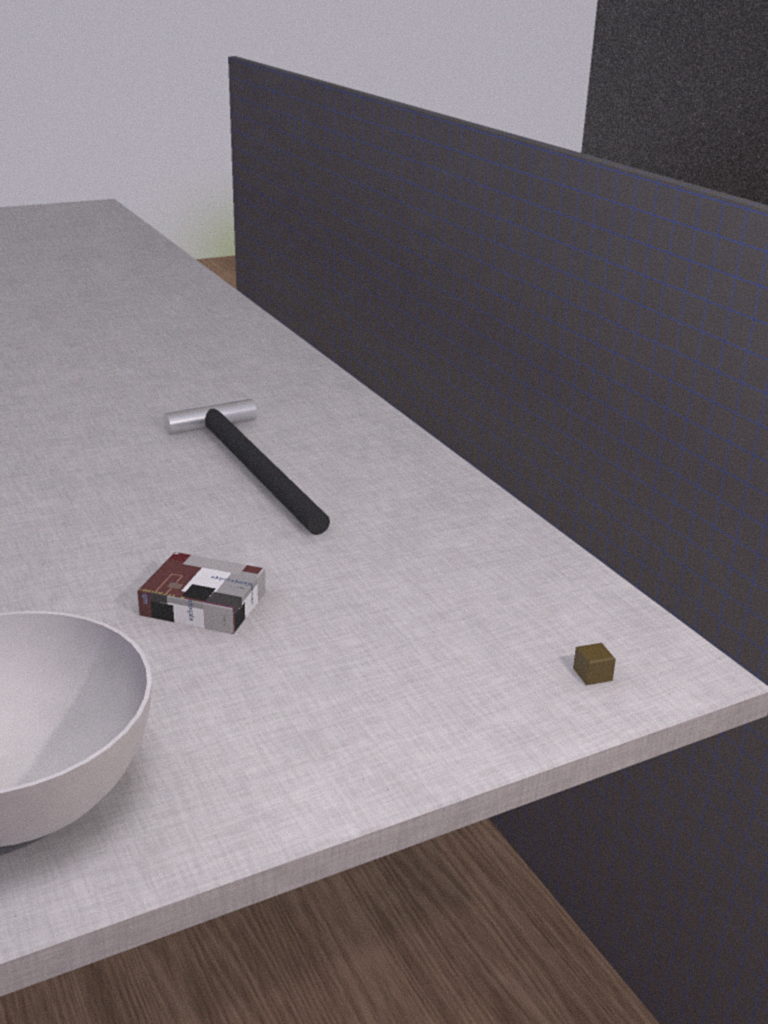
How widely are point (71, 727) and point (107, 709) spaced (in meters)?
0.033

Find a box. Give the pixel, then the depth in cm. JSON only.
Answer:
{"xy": [202, 592], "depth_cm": 95.4}

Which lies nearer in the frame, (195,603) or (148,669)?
(148,669)

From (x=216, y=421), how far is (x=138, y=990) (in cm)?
94.2

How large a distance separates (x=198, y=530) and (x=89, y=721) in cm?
33.3

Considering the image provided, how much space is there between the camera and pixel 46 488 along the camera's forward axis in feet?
3.875

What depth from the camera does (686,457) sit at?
1356mm

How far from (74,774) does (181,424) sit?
2.282 ft

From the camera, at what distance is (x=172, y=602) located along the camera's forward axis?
3.113 ft

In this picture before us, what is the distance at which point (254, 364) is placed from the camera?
1537mm

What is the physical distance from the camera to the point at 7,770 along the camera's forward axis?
2.559ft

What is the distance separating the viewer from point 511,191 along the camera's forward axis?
157.8cm

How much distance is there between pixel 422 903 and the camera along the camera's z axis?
184.8 cm

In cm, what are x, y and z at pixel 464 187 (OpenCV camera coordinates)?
(12.4, -49.9, 168.7)

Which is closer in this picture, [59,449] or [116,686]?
[116,686]

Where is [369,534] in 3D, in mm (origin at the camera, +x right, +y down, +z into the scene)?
(-15, 23, 1110)

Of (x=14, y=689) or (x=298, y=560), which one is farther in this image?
(x=298, y=560)

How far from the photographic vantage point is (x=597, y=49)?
5825mm
